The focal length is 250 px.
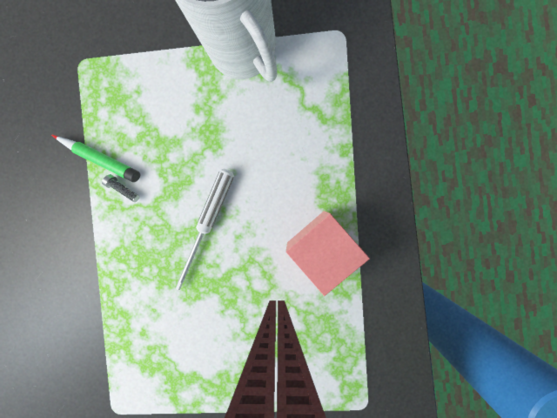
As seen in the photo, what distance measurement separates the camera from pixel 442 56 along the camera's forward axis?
3.546ft

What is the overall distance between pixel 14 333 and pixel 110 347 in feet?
0.424

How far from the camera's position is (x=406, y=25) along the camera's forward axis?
42.71 inches

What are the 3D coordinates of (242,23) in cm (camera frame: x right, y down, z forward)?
(-2.9, -15.0, 20.5)

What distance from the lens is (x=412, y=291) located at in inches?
11.42

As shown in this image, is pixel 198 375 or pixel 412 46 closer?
pixel 198 375

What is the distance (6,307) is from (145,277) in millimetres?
191

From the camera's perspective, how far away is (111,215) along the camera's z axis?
12.11 inches

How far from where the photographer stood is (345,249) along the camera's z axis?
0.236 meters

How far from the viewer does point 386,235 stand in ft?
0.949

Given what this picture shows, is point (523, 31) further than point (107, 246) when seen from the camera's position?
Yes

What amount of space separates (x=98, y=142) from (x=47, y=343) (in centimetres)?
26.3

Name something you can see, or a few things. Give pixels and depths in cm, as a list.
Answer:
- marker [101, 159]: 29.1 cm
- screwdriver [209, 214]: 28.3 cm
- bolt [119, 187]: 29.4 cm
- cube [325, 252]: 23.8 cm
- mug [233, 37]: 21.6 cm

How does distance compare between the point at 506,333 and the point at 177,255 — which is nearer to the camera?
the point at 177,255

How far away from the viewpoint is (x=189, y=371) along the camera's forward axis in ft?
1.015

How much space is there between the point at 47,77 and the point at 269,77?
0.282 m

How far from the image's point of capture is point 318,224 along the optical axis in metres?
0.238

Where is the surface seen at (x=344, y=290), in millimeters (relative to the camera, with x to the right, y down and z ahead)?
(76, 94, 294)
